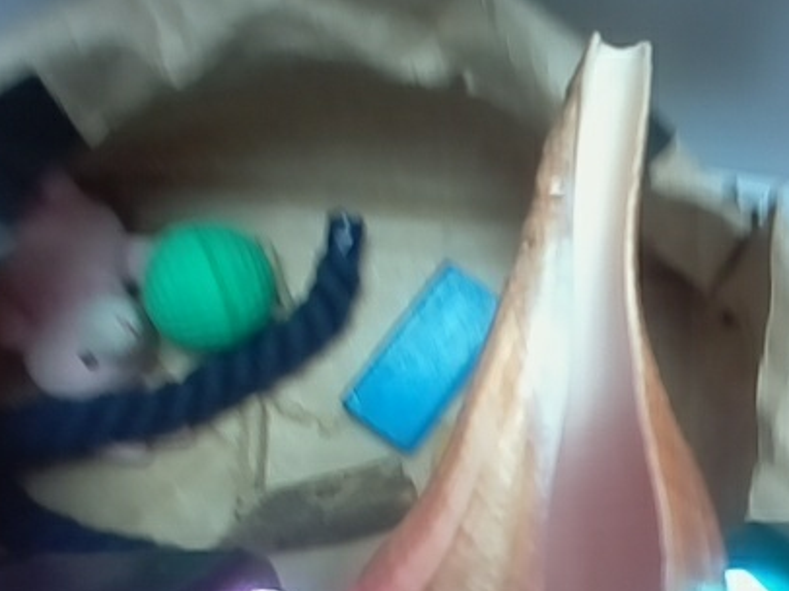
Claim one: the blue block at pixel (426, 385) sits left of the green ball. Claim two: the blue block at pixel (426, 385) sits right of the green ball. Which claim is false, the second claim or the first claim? the first claim
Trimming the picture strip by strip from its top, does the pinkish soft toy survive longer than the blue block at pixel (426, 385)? no
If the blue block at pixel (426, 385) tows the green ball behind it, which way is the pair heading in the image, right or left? right
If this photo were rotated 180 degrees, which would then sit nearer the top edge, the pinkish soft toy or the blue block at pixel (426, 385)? the blue block
